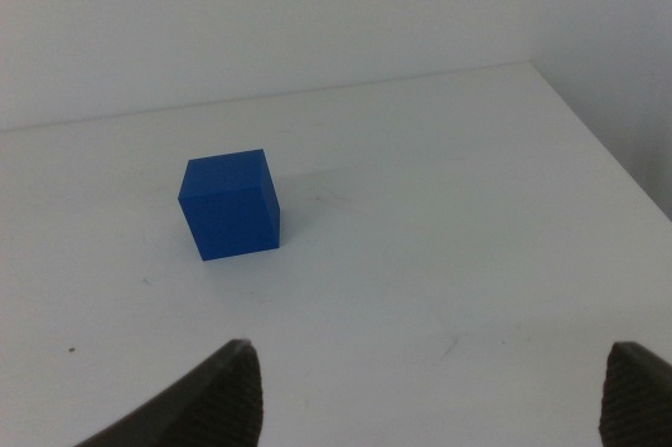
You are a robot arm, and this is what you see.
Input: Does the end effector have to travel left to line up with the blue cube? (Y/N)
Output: Y
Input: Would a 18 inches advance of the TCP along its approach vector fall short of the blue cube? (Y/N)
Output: N
